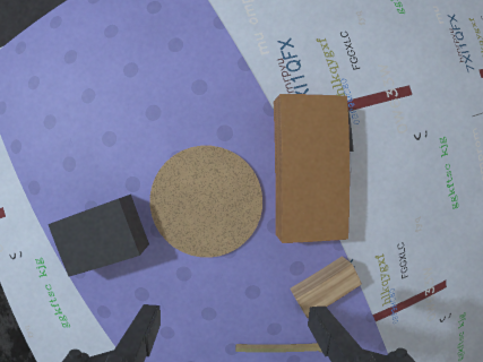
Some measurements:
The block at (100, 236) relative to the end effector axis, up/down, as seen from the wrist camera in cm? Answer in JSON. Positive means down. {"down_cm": -2.0}
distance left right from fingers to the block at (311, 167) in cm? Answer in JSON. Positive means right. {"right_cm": 6.1}
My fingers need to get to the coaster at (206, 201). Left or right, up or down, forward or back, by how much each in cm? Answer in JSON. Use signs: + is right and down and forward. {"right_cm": -1.8, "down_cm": -4.4, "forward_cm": 11.7}
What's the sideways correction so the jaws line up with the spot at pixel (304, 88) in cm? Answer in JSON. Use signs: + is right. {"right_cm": 6.6}
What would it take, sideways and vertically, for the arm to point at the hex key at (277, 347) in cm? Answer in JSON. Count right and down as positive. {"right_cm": 4.6, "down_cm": 9.3}
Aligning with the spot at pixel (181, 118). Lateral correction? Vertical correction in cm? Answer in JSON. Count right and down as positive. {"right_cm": -3.9, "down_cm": -11.2}
